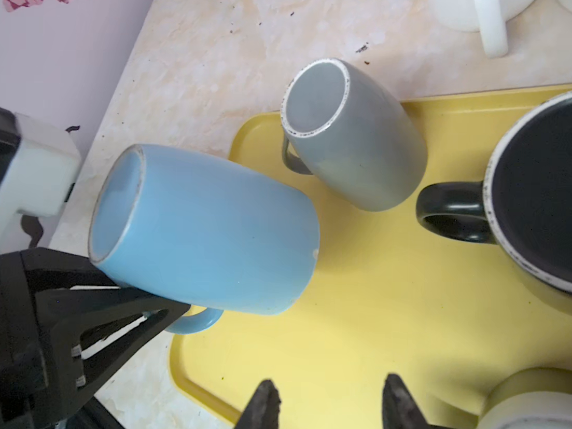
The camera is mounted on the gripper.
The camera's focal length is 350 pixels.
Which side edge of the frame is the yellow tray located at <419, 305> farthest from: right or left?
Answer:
left
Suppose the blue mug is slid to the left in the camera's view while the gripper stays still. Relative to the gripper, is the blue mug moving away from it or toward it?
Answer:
away from it
